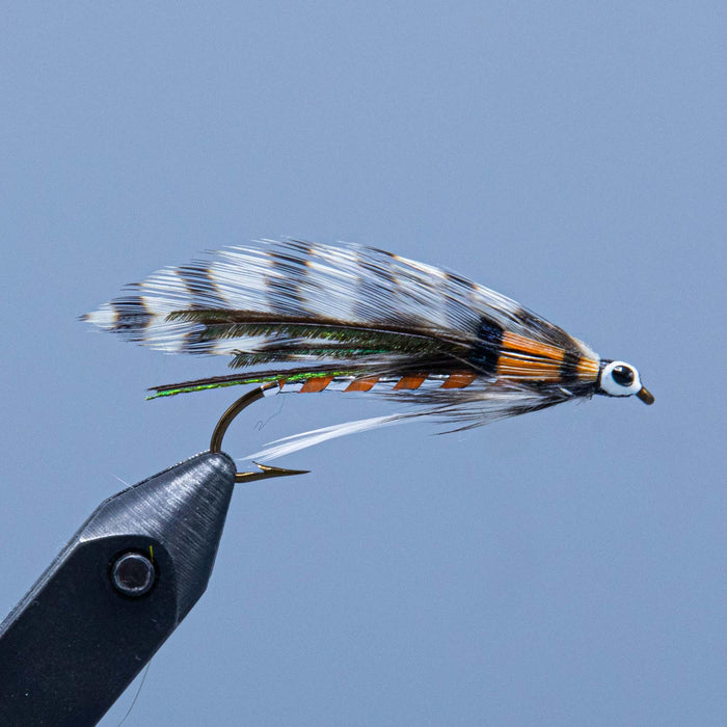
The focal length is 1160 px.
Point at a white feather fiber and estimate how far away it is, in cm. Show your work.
Position in the image: (323, 436)
Opposite edges: (242, 457), (414, 413)
Size in the image = sqrt((414 - 242)^2 + (457 - 413)^2) = 178 px
True size ≈ 1.7 cm
Distance from the camera = focal length * true size / size in the image = 1160 * 1.7 / 178 = 11.1 cm
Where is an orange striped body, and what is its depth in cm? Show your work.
Position in the image: (508, 367)
Opposite edges: (280, 385), (598, 360)
Size in the image = sqrt((598 - 280)^2 + (385 - 360)^2) = 319 px
True size ≈ 3.1 cm
Distance from the camera = focal length * true size / size in the image = 1160 * 3.1 / 319 = 11.3 cm
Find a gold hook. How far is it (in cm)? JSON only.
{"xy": [226, 424], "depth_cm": 10.7}
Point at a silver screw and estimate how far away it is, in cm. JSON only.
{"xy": [133, 574], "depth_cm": 9.3}
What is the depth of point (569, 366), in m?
0.113
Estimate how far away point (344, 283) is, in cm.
11.2
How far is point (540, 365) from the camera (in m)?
0.112
